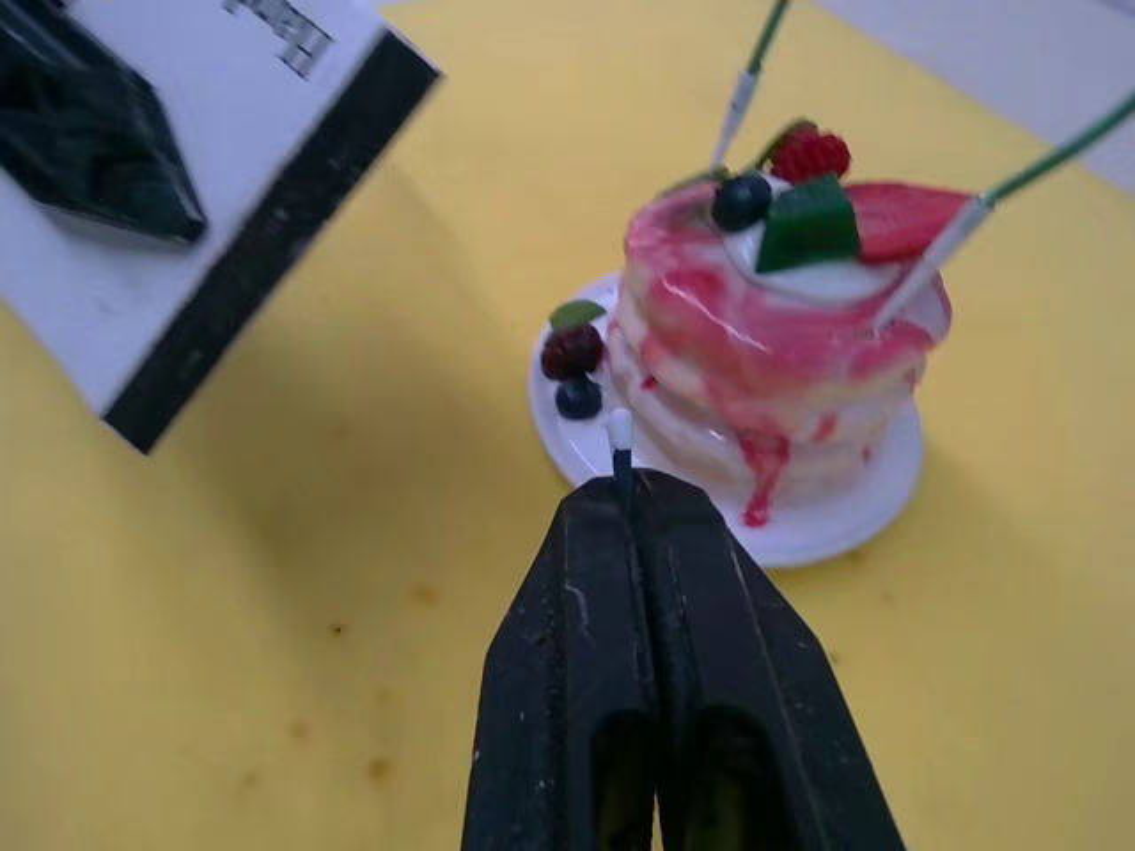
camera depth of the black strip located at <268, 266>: 0.11 m
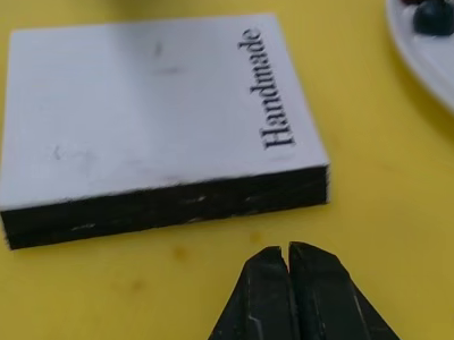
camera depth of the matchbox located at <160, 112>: 0.12 m
